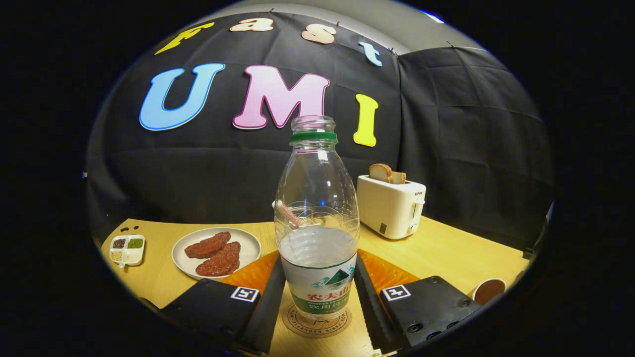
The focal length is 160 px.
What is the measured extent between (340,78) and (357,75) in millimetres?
143

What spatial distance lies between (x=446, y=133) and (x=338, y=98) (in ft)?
2.21

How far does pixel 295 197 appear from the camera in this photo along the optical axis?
0.319 feet

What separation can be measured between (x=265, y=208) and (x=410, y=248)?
453mm

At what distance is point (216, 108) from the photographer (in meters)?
0.37

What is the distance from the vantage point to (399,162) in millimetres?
941

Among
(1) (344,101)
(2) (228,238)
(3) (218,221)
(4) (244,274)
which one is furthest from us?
(1) (344,101)

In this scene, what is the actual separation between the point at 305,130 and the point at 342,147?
582 mm

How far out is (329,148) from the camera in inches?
4.15

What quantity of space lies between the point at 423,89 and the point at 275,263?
4.182 feet

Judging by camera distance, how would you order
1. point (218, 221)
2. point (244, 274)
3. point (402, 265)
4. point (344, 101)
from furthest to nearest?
point (344, 101) > point (218, 221) > point (402, 265) > point (244, 274)

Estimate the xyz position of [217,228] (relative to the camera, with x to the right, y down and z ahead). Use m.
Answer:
(-0.266, 0.126, 0.335)

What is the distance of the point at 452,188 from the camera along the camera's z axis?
0.70 meters

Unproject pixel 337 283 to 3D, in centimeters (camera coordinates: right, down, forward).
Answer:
(1.2, 8.7, 10.2)

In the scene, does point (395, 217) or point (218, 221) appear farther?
point (218, 221)

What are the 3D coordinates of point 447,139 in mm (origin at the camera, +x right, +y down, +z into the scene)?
(727, -303, 702)

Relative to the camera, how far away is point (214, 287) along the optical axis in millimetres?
60

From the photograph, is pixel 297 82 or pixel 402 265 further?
pixel 297 82

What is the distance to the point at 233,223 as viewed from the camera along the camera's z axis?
44.1cm

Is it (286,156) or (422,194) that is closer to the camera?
(422,194)

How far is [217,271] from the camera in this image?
0.20 meters

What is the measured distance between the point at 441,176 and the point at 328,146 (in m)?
0.94

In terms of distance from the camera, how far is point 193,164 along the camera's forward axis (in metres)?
0.37
